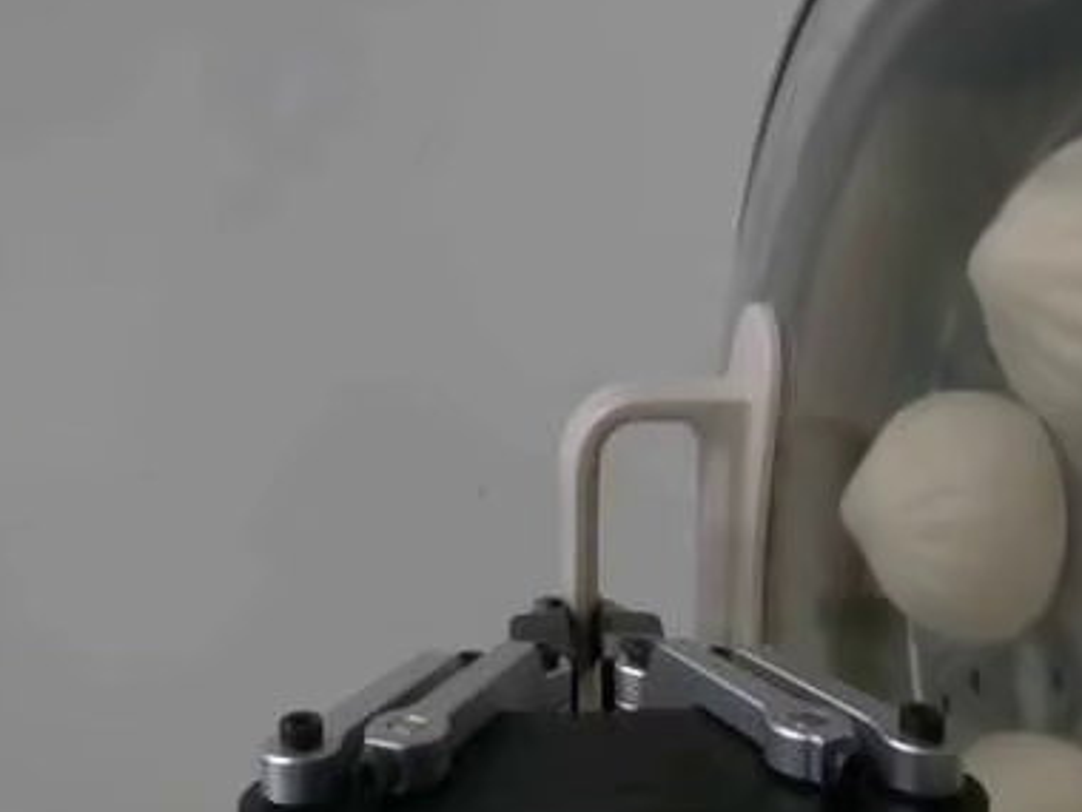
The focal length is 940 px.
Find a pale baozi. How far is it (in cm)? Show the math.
Location: (952, 502)
Endpoints: (952, 394), (952, 636)
Size in pixels = 636 - 394 = 242 px
Physical size ~ 7.4 cm
Distance = focal length * physical size / size in pixels = 940 * 7.4 / 242 = 28.7 cm
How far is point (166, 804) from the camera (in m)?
0.594
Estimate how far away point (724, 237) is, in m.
0.534
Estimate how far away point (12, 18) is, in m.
0.509
